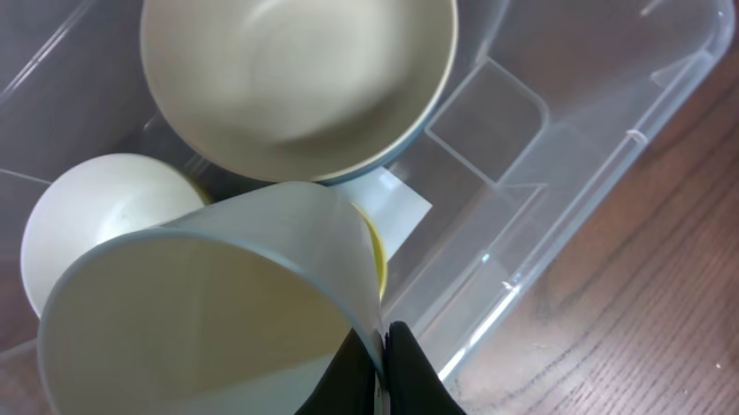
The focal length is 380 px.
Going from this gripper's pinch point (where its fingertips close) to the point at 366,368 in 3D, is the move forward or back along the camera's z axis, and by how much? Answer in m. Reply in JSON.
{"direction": "back", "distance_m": 0.025}

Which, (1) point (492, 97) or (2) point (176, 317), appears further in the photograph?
(1) point (492, 97)

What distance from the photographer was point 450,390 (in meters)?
0.27

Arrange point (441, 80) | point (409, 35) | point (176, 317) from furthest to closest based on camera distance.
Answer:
point (409, 35)
point (441, 80)
point (176, 317)

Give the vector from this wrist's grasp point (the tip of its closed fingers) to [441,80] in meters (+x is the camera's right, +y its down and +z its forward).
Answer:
(0.036, -0.098, 0.094)

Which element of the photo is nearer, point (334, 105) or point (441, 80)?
point (441, 80)

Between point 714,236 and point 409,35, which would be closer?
point 409,35

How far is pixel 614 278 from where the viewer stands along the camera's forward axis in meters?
0.28

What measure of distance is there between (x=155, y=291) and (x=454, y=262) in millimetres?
208

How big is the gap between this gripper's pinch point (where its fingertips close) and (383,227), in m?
0.19

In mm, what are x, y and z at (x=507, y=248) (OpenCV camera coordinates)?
(101, 30, 279)

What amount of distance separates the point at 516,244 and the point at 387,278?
99 mm

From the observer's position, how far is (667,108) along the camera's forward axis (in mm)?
282

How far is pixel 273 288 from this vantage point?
6.00 inches

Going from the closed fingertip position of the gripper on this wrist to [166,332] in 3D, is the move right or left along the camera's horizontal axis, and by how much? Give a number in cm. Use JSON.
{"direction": "left", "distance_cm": 6.3}

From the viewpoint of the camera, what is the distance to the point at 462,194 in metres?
0.28

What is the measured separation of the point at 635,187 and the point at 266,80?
0.931 ft

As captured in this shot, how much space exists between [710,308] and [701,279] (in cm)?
2.2

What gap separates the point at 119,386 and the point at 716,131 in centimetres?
38.7

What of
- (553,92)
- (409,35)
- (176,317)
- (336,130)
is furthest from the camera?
(553,92)

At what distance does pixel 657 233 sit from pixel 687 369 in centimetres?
10.0

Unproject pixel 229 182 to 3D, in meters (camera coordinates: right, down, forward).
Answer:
(-0.110, -0.020, 0.290)

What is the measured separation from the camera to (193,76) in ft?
0.74

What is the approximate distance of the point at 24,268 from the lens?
224 mm

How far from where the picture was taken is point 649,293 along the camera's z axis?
0.27 m

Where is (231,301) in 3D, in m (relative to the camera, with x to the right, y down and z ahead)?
(-0.053, 0.035, 0.142)

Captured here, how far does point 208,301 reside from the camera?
135 millimetres
